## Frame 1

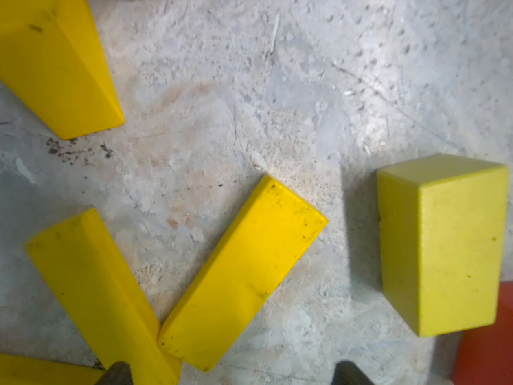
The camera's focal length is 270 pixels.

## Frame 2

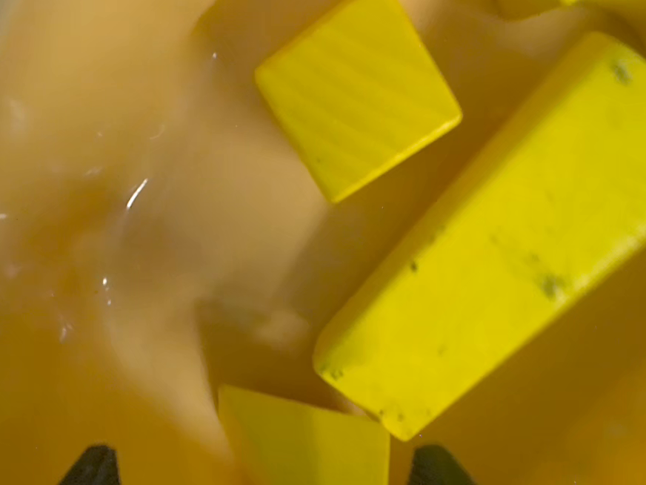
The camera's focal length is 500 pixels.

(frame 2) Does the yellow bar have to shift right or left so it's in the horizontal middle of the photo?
left
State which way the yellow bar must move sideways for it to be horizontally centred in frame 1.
right
